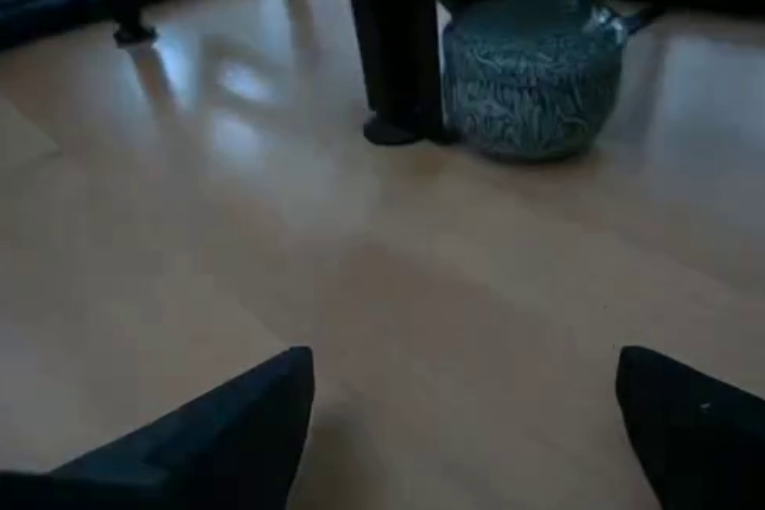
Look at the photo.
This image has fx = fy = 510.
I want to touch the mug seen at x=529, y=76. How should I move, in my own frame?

To get to the mug seen at x=529, y=76: 24 millimetres right, 61 millimetres up and 77 millimetres forward.

